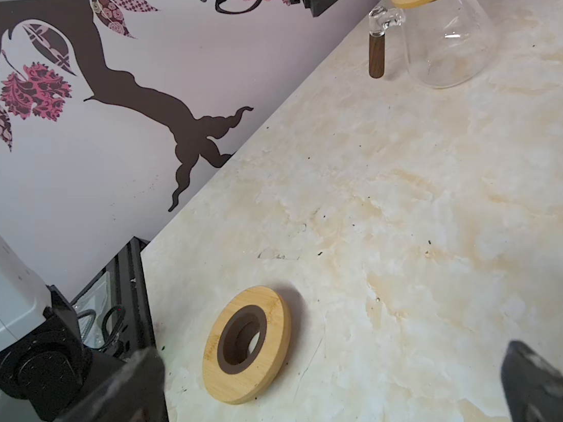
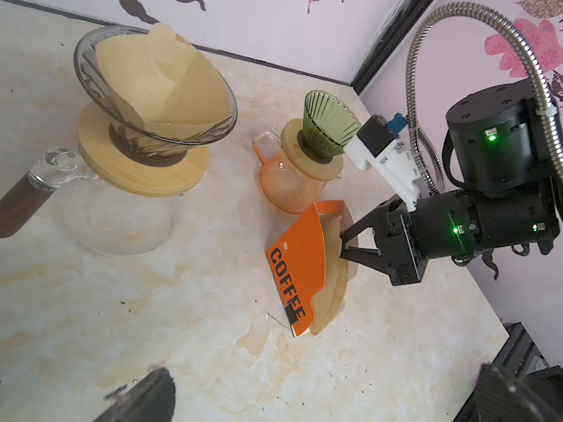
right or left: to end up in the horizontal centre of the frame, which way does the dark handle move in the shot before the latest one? left
